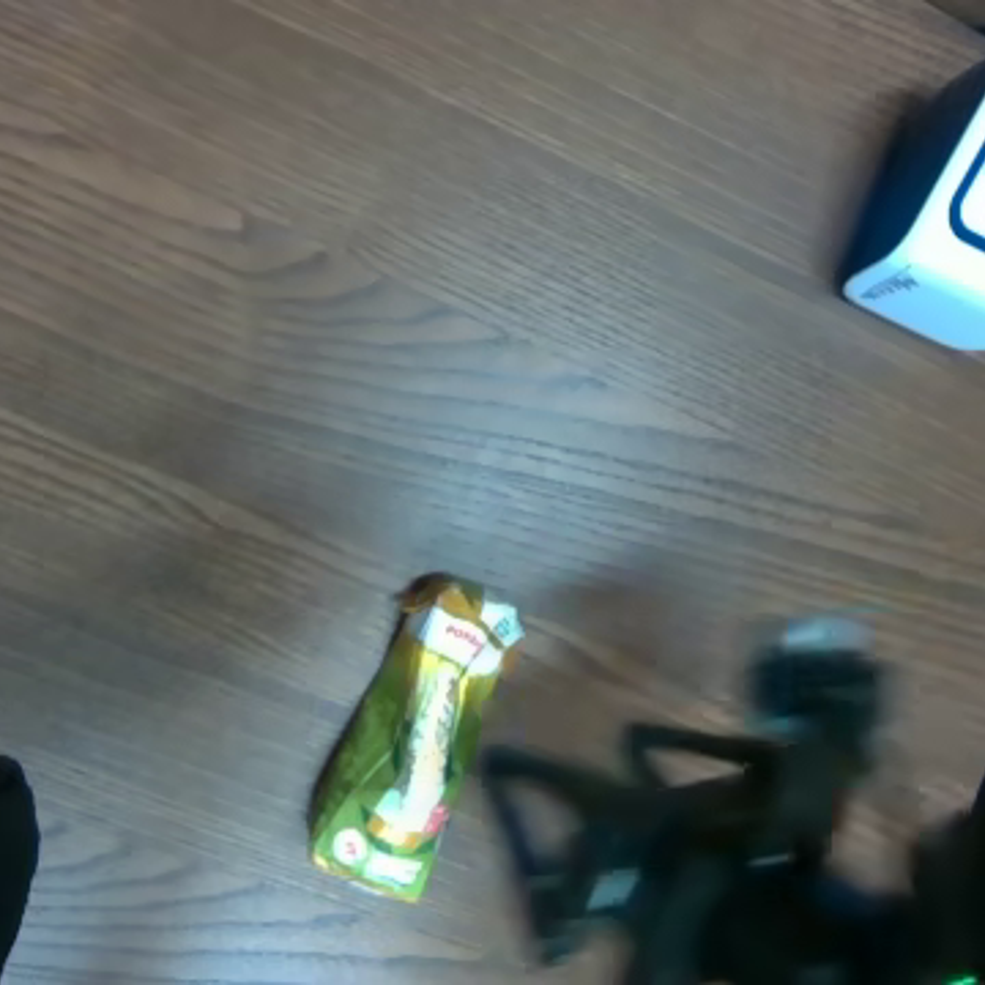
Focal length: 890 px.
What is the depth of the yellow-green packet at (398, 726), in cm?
39.9
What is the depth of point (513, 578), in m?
0.431
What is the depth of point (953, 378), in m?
0.472
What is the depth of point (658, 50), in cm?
43.6
